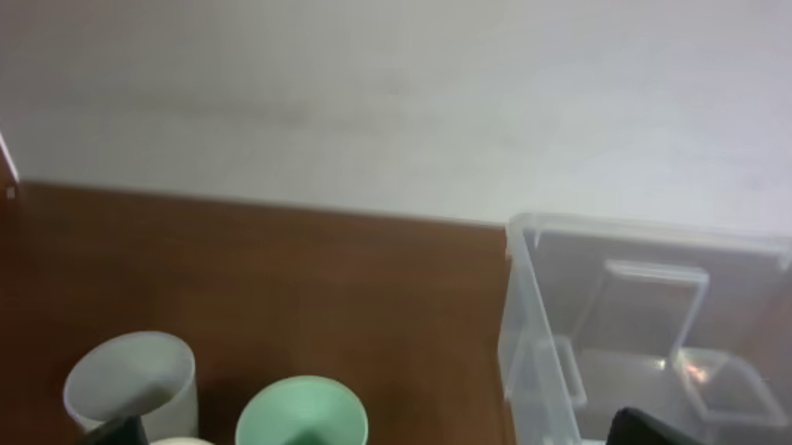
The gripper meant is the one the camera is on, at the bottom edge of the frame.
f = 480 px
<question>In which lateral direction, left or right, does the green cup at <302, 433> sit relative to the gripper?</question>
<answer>Left.</answer>
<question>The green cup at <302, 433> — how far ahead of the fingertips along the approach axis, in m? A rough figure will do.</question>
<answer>Approximately 0.19 meters.</answer>
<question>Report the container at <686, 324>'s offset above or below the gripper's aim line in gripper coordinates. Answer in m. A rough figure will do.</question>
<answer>0.17 meters down.</answer>
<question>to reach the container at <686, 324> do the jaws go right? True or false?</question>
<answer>True.</answer>
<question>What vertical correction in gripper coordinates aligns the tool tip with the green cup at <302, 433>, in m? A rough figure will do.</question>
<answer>0.19 meters down.</answer>
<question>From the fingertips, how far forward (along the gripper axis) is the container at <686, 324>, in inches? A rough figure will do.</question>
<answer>Approximately 12 inches.</answer>
